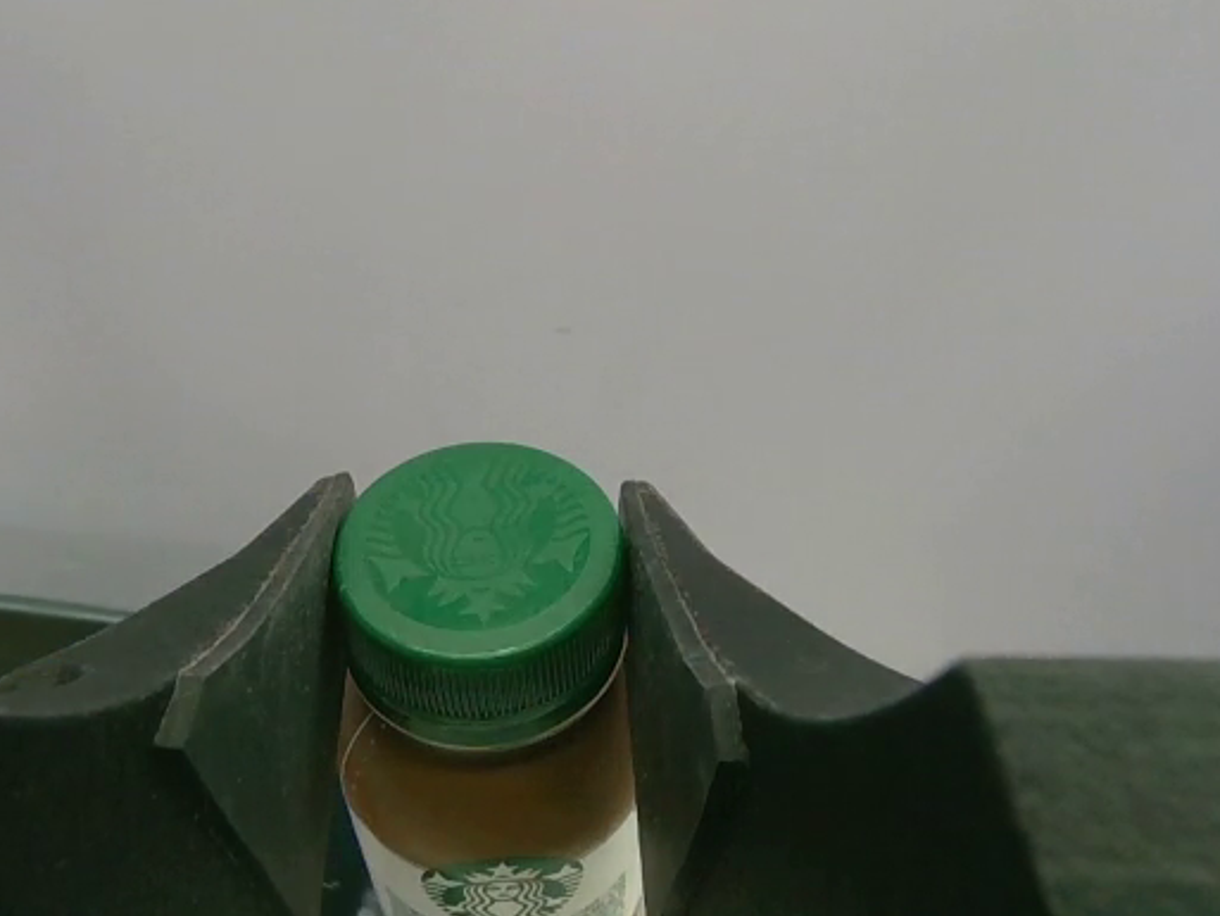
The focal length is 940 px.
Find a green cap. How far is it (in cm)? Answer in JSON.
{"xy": [479, 562], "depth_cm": 12.1}
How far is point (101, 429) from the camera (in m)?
0.460
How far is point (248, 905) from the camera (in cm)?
8.9
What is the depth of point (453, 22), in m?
0.422
